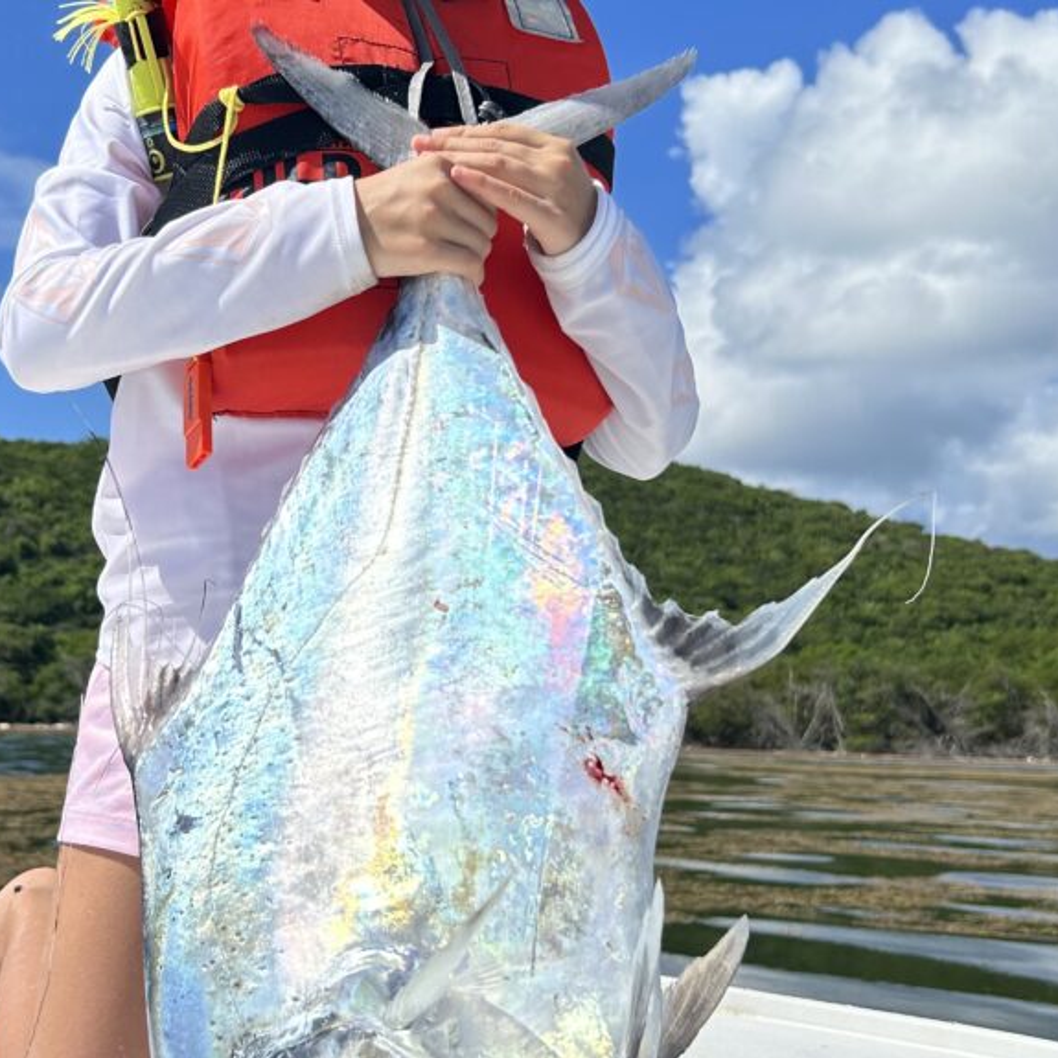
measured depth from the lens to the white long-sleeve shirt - 1.20 m
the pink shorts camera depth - 1.34 m
